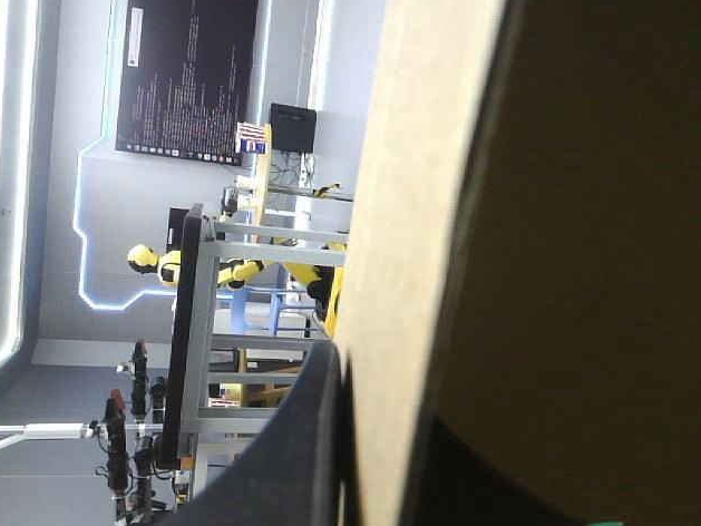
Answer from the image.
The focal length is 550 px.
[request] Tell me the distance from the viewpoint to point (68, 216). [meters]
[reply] 6.36
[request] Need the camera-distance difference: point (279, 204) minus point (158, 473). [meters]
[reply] 3.67
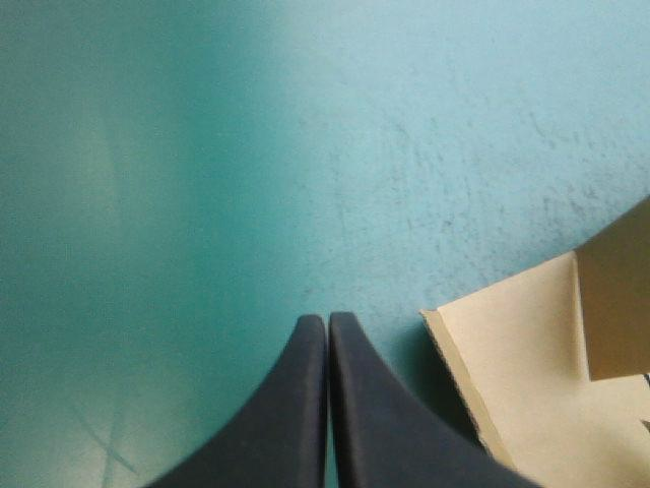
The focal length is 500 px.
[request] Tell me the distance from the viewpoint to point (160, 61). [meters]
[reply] 0.42
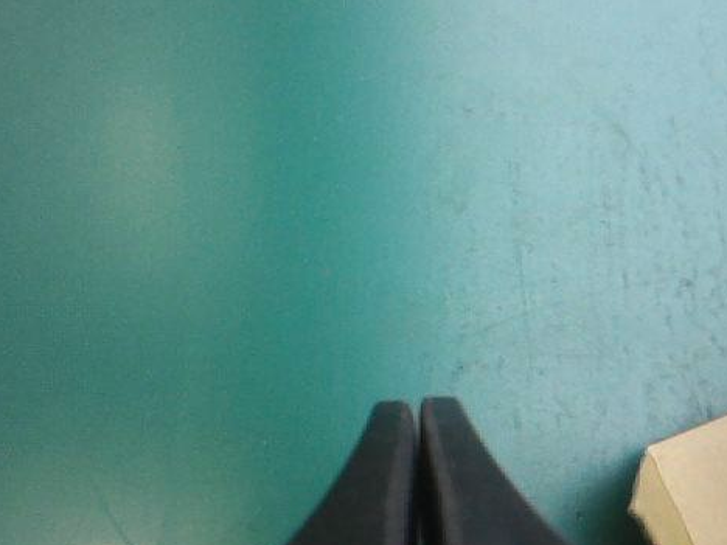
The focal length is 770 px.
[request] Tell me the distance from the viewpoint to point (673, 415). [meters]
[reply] 0.33
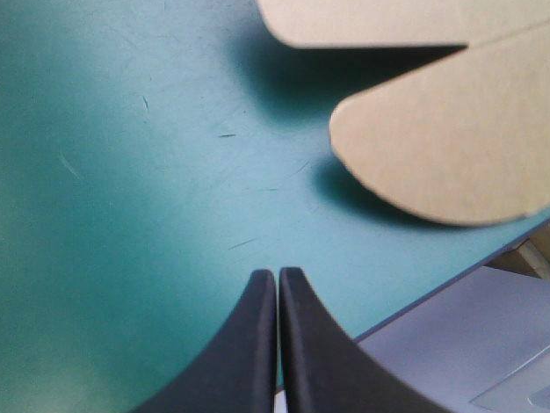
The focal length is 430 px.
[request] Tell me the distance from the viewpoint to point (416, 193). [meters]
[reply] 0.22
